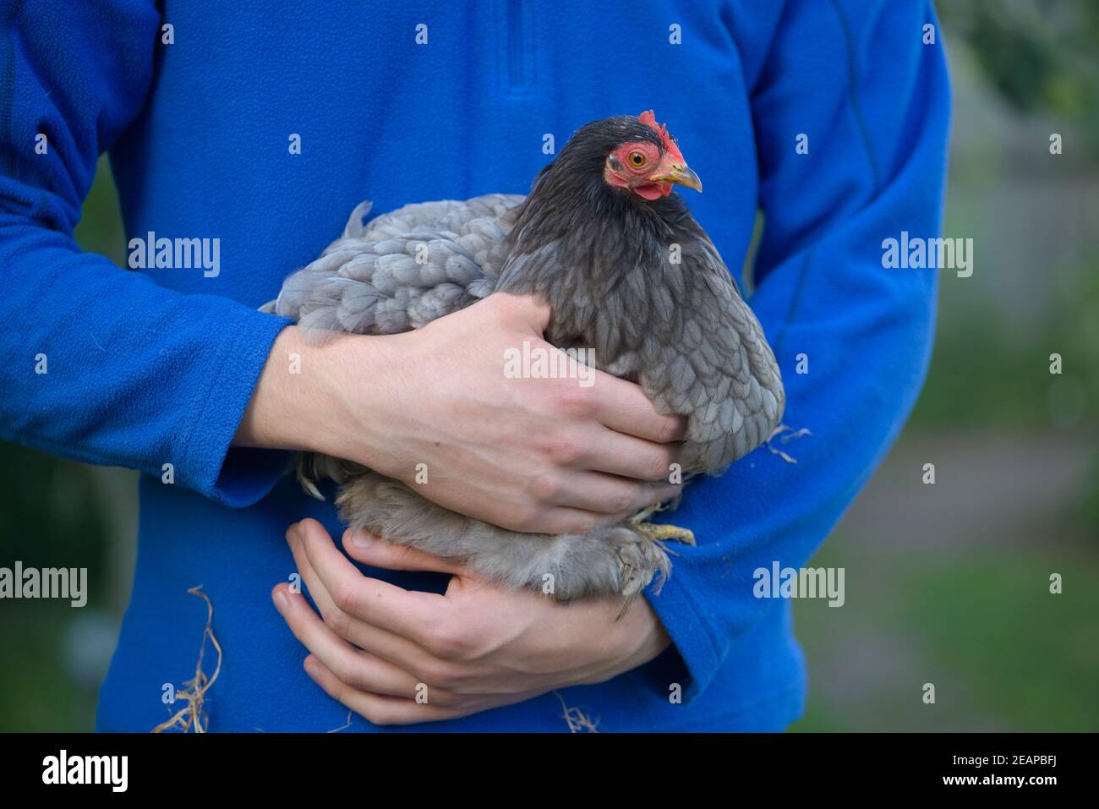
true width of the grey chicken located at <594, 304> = 197 millimetres
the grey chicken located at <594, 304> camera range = 665 millimetres
